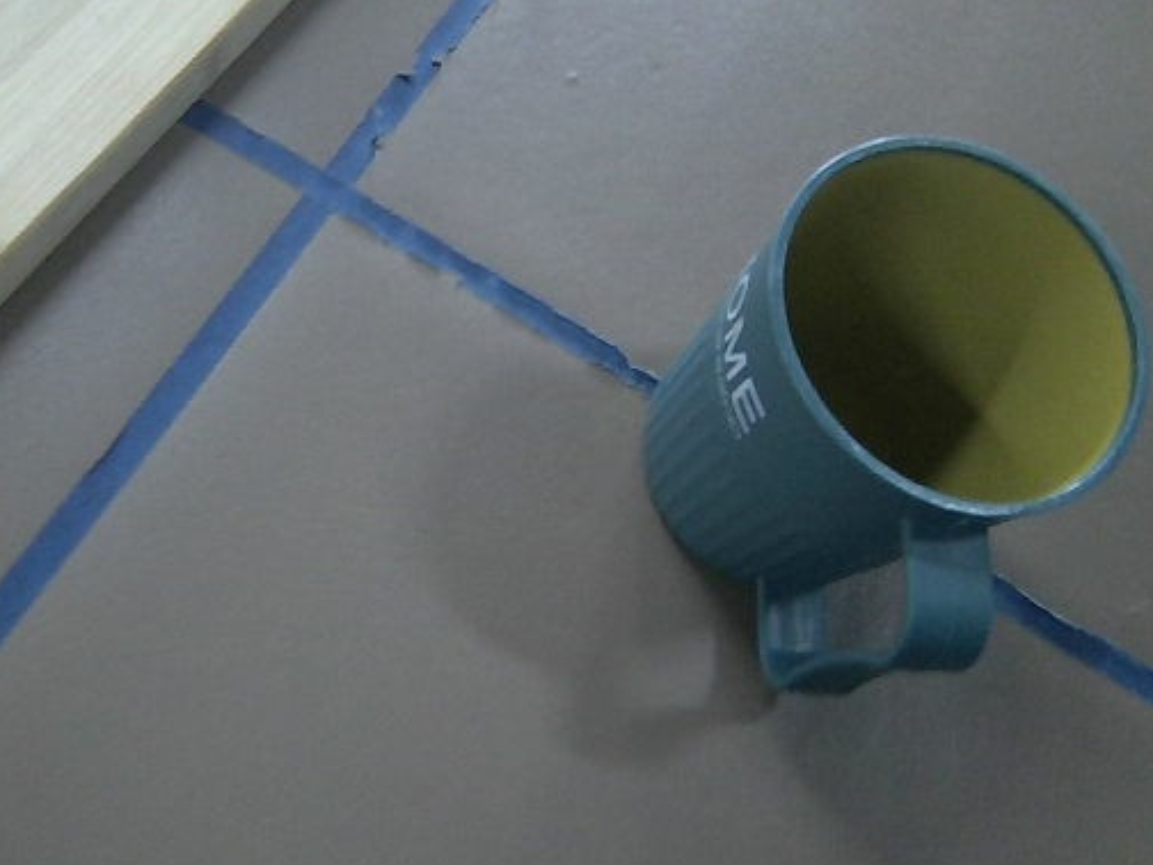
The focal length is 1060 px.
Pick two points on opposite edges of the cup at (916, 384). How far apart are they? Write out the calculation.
Actual size: about 11.9 cm
Endpoints: (757, 604), (1056, 193)
Size in pixels = sqrt((1056 - 757)^2 + (604 - 193)^2) = 508 px
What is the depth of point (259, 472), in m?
0.277
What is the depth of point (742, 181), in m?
0.336
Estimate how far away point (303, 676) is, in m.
0.261
